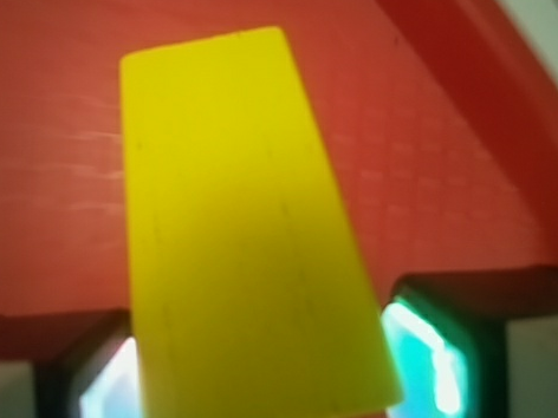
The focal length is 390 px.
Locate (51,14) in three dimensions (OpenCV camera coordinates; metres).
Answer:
(-0.062, -0.053, 0.099)

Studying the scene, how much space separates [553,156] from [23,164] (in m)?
0.141

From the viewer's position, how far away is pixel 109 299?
100 millimetres

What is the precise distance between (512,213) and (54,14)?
0.145 metres

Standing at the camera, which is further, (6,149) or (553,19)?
(553,19)

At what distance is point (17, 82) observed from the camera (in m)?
0.097

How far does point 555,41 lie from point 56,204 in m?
0.165

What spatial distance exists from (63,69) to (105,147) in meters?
0.024

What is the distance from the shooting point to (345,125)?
0.366ft

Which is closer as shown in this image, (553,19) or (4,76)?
(4,76)

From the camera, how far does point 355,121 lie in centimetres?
11.2

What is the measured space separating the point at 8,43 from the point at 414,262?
12.8 cm

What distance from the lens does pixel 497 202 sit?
0.118 metres

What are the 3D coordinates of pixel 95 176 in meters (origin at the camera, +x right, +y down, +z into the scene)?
(-0.048, -0.008, 0.100)

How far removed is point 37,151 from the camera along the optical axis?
98 mm

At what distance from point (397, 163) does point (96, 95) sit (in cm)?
8.6

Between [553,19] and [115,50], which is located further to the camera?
[553,19]

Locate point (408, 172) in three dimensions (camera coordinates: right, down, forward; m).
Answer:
(0.038, -0.010, 0.114)

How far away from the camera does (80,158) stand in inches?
3.92

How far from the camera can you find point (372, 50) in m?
0.113

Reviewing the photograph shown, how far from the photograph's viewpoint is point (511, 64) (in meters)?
0.097
